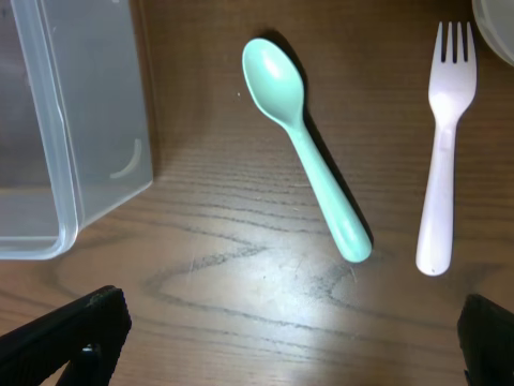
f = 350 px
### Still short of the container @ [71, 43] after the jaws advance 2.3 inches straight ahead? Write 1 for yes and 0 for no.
1

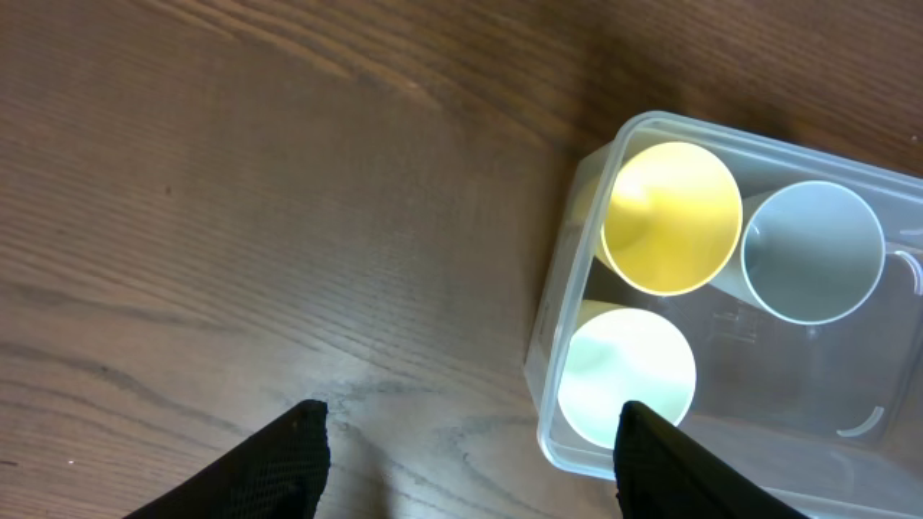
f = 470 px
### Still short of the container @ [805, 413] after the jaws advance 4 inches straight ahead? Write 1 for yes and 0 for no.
1

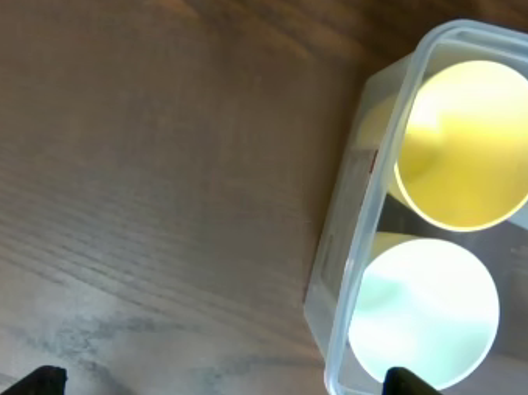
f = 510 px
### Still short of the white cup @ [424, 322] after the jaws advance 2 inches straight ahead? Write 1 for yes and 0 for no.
1

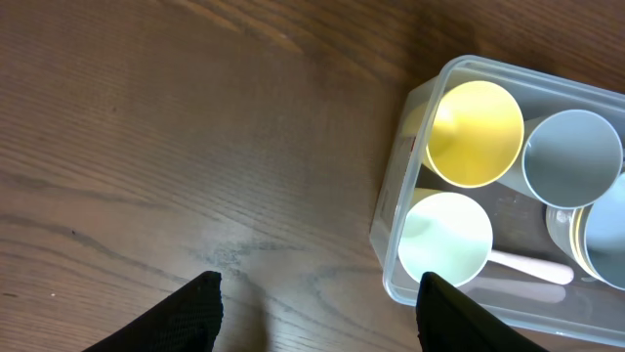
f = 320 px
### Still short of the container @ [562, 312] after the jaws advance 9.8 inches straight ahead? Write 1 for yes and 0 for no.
0

